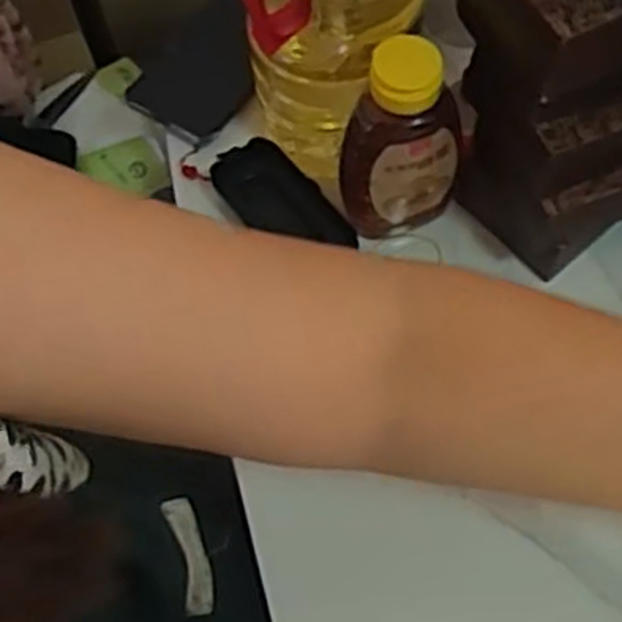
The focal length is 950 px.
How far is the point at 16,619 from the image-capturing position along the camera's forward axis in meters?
0.284

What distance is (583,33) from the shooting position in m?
0.426

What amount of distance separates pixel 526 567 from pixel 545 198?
0.706ft

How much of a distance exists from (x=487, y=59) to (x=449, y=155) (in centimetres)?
6.3

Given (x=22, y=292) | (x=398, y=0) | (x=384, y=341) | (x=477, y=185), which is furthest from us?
(x=477, y=185)

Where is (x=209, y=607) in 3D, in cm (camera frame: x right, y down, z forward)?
(-5.8, 16.9, 55.6)

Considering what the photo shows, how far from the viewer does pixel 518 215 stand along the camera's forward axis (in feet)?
1.891

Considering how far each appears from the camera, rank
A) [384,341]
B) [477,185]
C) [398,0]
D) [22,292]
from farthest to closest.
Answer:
[477,185] → [398,0] → [384,341] → [22,292]

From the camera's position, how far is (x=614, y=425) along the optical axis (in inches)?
13.98

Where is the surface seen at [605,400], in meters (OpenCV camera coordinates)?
(0.111, 0.033, 0.355)

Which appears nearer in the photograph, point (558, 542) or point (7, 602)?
point (7, 602)

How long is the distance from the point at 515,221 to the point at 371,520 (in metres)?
0.202

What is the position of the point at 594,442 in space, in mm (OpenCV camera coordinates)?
(107, 50, 357)

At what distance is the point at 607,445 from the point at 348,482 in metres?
0.244

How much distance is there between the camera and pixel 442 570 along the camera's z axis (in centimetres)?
56.8

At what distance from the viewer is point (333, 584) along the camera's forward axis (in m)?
0.576

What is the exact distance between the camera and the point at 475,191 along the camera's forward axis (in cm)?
61.8

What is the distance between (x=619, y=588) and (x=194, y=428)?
314mm

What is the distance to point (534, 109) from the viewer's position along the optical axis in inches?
19.69

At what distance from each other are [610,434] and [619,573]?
0.221 meters

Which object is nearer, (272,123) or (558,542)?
(558,542)

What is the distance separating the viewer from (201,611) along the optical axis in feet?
1.818

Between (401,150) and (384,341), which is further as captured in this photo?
(401,150)
